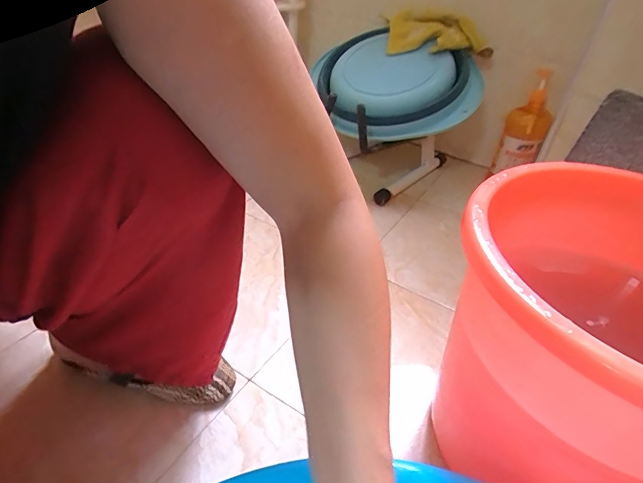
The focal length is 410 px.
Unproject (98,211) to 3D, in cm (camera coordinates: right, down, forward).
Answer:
(-12.7, -1.7, 23.7)

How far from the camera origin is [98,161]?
0.222 meters

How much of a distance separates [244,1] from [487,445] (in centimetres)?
40.9

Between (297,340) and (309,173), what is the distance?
0.116 metres

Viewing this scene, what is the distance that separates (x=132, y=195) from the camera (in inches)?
9.42

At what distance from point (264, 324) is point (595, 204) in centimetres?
46.8

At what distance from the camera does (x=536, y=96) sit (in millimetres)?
882

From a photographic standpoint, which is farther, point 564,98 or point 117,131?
point 564,98

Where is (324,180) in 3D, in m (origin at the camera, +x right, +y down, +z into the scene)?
(0.002, -0.039, 0.260)

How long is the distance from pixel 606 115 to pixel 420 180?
46.8 cm

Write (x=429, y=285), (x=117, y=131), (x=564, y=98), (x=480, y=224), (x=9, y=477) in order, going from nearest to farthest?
1. (x=117, y=131)
2. (x=480, y=224)
3. (x=9, y=477)
4. (x=429, y=285)
5. (x=564, y=98)

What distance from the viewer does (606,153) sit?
547mm

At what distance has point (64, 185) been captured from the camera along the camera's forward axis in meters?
0.227

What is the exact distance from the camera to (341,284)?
0.260 meters

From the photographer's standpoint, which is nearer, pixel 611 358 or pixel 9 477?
pixel 611 358

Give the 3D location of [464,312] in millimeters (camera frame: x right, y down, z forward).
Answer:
(135, 68, 386)

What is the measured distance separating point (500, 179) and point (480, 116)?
0.732 metres

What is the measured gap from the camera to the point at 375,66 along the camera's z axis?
97.9cm

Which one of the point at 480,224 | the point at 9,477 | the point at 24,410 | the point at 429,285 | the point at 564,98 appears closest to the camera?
the point at 480,224

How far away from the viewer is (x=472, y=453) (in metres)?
0.408

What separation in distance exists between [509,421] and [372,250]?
207 mm

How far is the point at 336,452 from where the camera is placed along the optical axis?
9.65 inches
